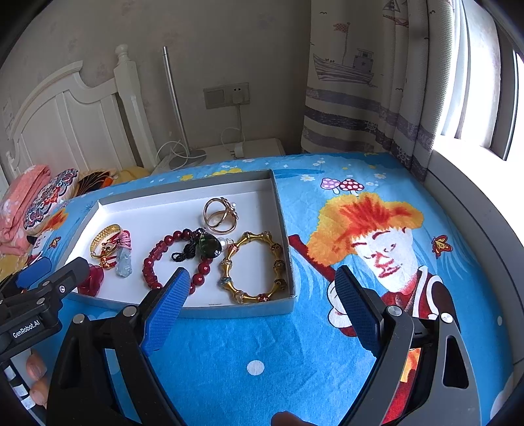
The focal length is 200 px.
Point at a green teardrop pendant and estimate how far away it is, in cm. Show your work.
Position in the image: (210, 247)
Opposite edges: (203, 256), (215, 237)
Size in the image = √((215 − 203)² + (256 − 237)²) = 22 px
True size ≈ 2.1 cm
Depth = focal length × true size ÷ size in the image = 200 × 2.1 ÷ 22 = 19.1 cm
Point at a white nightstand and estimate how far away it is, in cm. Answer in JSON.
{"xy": [259, 148], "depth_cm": 72.4}
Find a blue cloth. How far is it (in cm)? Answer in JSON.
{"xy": [208, 366], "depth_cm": 11.8}
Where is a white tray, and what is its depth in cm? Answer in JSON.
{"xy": [151, 213], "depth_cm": 25.7}
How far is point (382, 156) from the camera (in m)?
0.334
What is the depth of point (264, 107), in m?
0.717
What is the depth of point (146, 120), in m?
0.682
